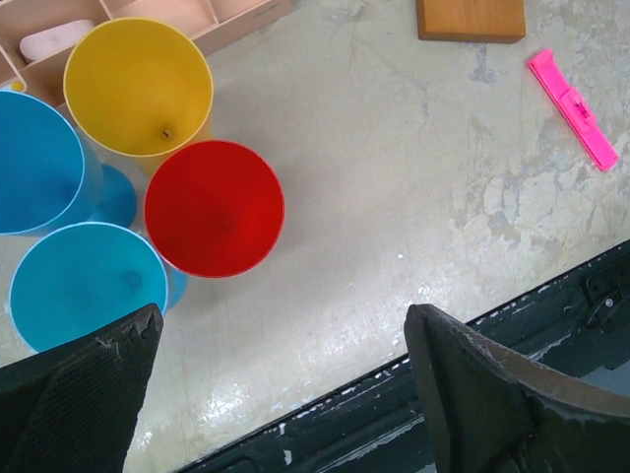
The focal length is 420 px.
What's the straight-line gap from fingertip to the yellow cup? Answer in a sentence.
Distance is 23.4 cm.
